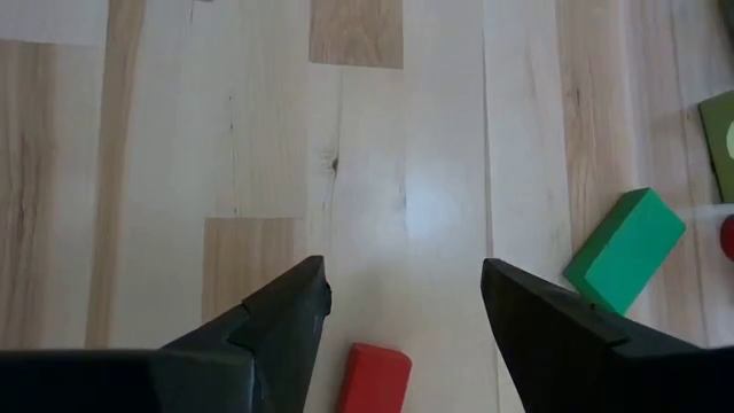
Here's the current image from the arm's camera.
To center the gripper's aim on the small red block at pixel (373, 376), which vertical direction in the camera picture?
down
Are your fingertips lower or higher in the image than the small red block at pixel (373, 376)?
higher
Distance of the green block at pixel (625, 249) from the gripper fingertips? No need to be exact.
13 cm
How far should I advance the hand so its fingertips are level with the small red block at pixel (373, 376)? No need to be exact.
2 cm
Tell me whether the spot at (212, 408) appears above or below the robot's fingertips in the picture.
below
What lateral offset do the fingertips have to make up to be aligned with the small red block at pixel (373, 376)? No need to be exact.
1 cm left
